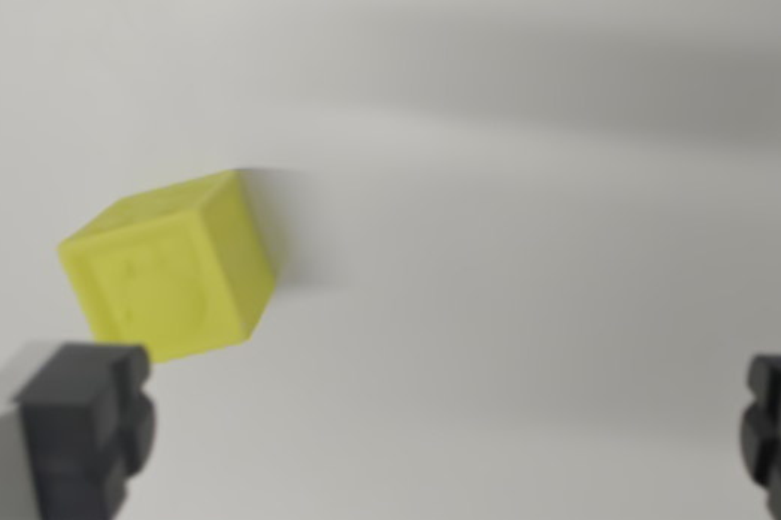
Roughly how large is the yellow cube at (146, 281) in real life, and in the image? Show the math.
Physical span: about 7.0 cm
Edges: (81, 304), (260, 243)
Span in pixels = sqrt((260 - 81)^2 + (304 - 243)^2) = 189 px
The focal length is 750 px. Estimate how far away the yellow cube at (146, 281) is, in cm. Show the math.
Distance from the camera = focal length * physical span / span in pixels = 750 * 7.0 / 189 = 27.8 cm
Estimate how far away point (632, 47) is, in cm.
30.4
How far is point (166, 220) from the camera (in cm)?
26.8
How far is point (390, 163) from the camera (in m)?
0.316
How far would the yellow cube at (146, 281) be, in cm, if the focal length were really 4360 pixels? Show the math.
Distance from the camera = focal length * physical span / span in pixels = 4360 * 7.0 / 189 = 161.5 cm
